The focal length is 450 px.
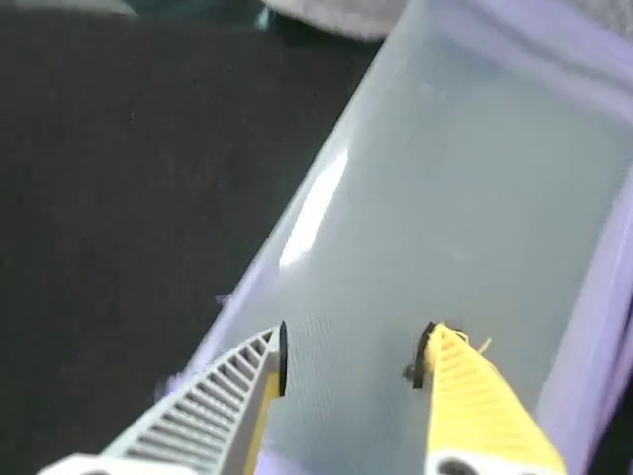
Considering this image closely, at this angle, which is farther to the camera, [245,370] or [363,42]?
[363,42]

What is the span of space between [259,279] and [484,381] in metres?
0.093

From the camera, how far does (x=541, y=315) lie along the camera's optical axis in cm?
16.0

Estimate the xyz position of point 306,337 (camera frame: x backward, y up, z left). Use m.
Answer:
(-0.162, -0.038, 0.000)

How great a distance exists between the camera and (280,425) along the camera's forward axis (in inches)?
6.08

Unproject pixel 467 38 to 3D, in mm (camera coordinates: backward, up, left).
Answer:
(-190, 82, -68)

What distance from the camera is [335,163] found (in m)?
0.181

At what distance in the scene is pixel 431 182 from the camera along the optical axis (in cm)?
17.6

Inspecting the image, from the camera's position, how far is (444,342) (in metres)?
0.110

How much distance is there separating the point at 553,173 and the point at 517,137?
0.020 metres

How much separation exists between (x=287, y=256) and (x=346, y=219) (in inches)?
1.07

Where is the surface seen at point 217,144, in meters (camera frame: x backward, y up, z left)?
(-0.187, 0.037, 0.037)

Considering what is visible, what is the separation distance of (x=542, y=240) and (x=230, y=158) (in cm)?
12.4

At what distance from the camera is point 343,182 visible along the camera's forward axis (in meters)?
0.179

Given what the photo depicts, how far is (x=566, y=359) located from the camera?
0.155m

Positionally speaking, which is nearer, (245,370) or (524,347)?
(245,370)

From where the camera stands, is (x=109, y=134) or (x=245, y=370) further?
(x=109, y=134)

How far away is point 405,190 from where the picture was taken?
176 mm

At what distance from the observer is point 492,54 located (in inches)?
7.46

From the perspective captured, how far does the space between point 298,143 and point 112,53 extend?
95mm
